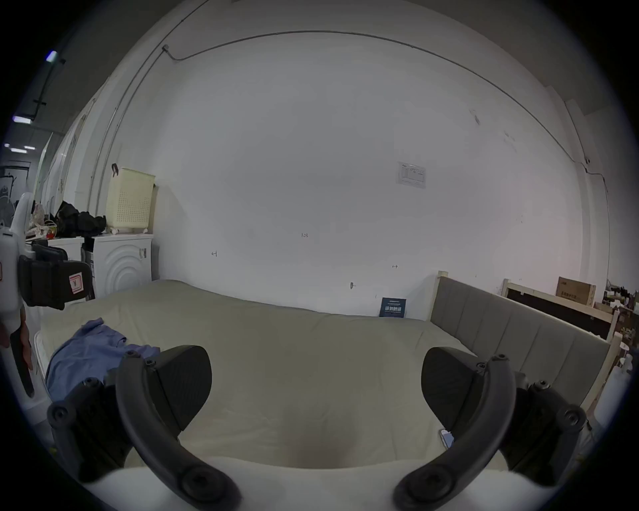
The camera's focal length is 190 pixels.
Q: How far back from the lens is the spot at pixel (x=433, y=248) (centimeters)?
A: 115.8 cm, roughly.
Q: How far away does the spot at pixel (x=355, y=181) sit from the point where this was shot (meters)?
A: It's 1.143 m away.
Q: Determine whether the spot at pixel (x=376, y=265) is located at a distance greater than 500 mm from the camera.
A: yes
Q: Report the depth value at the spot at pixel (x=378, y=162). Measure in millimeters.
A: 1125 mm.
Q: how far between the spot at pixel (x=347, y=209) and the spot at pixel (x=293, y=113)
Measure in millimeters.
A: roughly 817 mm
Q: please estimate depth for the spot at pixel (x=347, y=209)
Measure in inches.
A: Somewhere near 45.6 in.
